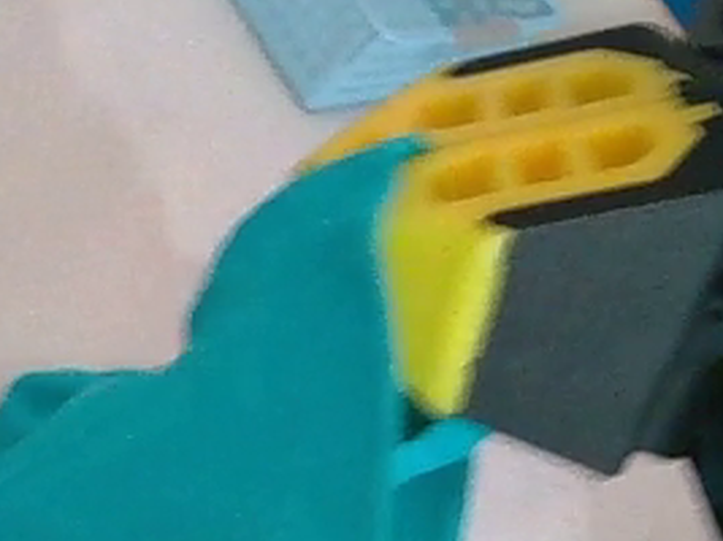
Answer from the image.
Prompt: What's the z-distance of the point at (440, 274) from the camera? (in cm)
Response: 15.2 cm, roughly.

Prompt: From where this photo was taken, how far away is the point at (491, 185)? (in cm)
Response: 16.2 cm.

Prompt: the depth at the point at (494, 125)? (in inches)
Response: Approximately 6.7 in.

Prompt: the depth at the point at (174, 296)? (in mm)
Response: 525 mm, roughly.

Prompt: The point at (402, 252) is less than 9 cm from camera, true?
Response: no

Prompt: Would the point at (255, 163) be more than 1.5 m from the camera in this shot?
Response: no

